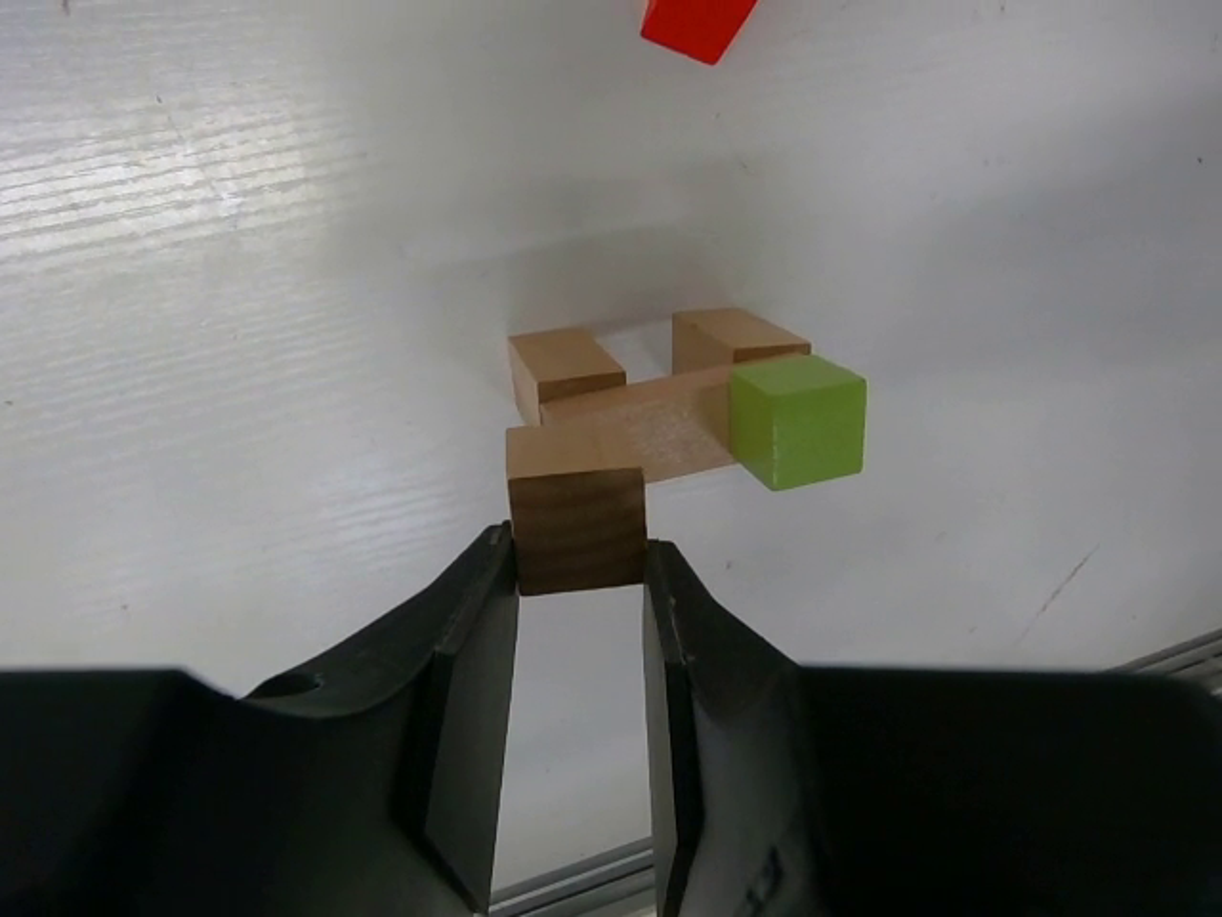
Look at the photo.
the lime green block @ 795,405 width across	3 cm
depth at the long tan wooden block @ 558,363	21 cm
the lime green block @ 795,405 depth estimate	17 cm
